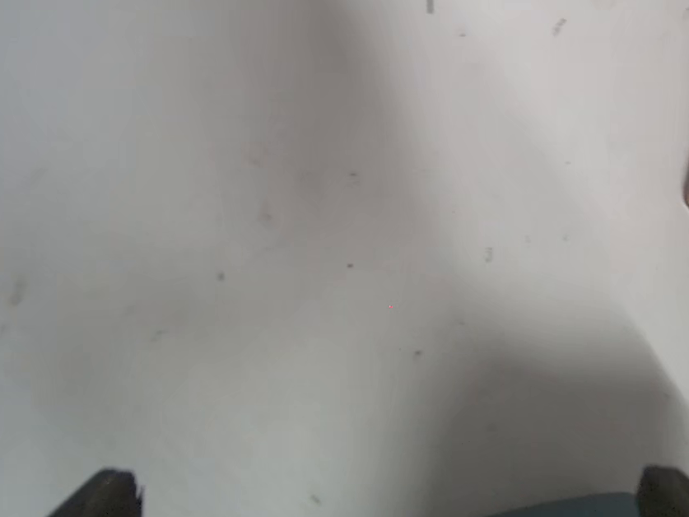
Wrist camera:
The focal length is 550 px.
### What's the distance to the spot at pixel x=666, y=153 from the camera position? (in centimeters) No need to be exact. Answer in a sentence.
From the viewpoint of this photo, the spot at pixel x=666, y=153 is 28 centimeters away.

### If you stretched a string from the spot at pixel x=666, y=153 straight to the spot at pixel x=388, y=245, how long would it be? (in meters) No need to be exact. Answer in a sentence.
Measured point to point, the spot at pixel x=666, y=153 and the spot at pixel x=388, y=245 are 0.18 meters apart.

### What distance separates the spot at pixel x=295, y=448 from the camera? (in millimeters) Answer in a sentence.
From the viewpoint of this photo, the spot at pixel x=295, y=448 is 178 millimeters away.

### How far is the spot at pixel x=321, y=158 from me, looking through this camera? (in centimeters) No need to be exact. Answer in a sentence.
The camera sees the spot at pixel x=321, y=158 at a depth of 18 centimeters.

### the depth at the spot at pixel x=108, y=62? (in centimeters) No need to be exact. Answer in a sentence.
From where the picture was taken, the spot at pixel x=108, y=62 is about 15 centimeters away.

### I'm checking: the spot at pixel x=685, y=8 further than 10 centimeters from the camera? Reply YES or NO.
YES

